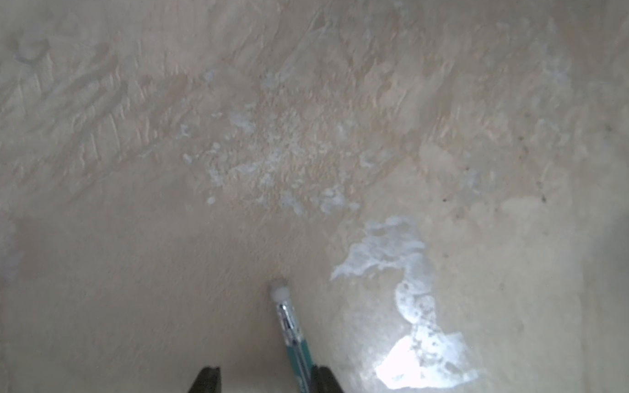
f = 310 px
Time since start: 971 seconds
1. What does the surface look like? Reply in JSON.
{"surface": "beige, shiny, with whitish worn patches"}
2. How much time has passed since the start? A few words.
971 seconds
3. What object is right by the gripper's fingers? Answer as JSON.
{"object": "teal pencil-like object with a whitish end"}
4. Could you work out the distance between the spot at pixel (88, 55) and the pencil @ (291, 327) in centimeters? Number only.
11
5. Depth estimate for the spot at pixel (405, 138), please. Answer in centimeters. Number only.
10
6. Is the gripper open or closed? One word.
Open
